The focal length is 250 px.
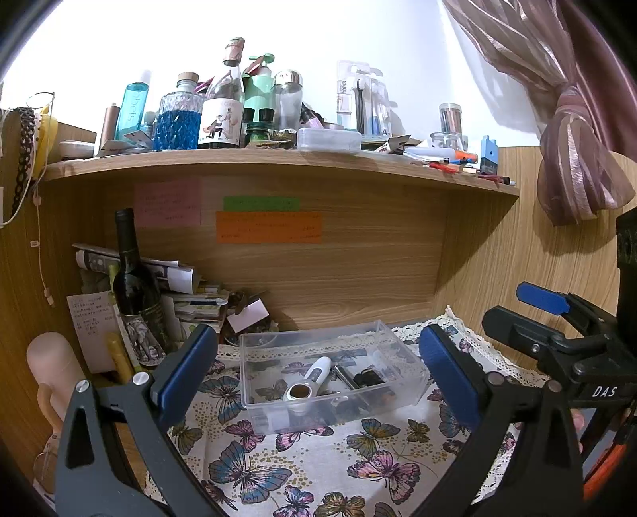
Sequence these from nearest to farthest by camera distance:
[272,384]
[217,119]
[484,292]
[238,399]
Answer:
[217,119]
[238,399]
[272,384]
[484,292]

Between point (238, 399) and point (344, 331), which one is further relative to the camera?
point (344, 331)

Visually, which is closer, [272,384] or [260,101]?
[260,101]

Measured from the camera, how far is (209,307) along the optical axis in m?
0.35

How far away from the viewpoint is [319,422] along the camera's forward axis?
269mm

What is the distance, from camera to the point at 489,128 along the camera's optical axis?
40.5cm

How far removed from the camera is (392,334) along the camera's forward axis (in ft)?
1.28

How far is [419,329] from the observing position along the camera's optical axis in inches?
20.04

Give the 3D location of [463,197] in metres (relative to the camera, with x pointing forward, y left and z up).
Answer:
(0.478, -0.330, 0.136)

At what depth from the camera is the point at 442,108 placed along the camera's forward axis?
0.42 meters

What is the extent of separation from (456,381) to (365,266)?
1.515ft

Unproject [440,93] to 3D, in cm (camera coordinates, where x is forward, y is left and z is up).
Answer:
(47.1, -31.7, 42.4)

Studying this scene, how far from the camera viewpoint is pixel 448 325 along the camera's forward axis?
50.6 centimetres

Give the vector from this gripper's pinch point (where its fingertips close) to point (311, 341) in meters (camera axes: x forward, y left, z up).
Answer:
(0.298, 0.013, -0.119)

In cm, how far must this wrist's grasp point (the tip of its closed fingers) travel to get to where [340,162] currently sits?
17.5

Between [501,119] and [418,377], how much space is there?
55.0 centimetres

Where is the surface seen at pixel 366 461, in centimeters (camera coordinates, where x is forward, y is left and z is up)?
(22.0, -6.0, -25.4)

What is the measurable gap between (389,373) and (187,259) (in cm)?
43.6

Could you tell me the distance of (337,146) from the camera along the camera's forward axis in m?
0.22

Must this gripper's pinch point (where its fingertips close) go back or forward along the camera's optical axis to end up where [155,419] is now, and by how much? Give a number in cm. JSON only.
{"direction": "back", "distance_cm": 8.3}

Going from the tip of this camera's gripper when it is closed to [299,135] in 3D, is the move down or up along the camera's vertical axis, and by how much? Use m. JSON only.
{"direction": "up", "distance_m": 0.151}

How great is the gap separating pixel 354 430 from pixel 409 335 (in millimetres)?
283

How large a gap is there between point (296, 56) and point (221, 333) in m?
0.56

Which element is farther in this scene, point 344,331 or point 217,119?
point 344,331

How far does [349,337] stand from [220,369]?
0.25 meters

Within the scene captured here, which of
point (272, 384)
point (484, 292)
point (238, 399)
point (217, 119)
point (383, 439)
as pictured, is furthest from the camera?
point (484, 292)

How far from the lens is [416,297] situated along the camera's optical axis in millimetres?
587
